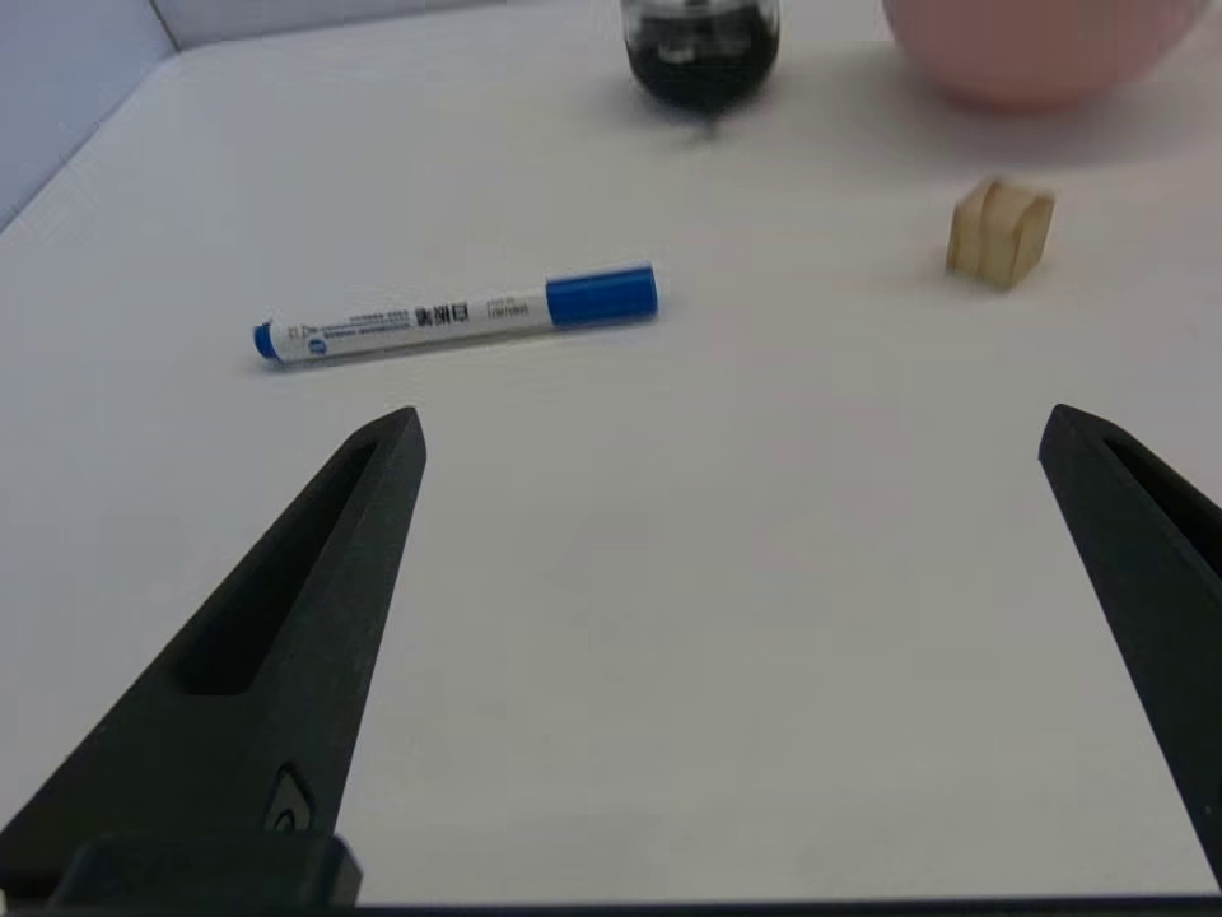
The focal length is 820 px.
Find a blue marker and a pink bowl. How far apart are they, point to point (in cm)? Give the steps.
Blue marker: at (598, 297), depth ≈ 28.9 cm
Pink bowl: at (1011, 52), depth ≈ 32.6 cm
Gap across the image ≈ 19.3 cm
Depth gap = 32.6 - 28.9 = 3.7 cm
Distance = sqrt(gap across the image^2 + depth gap^2) = sqrt(19.3^2 + 3.7^2) = 19.7 cm
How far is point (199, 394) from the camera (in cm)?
29.4
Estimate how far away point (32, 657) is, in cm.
22.1
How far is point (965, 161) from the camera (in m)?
0.348
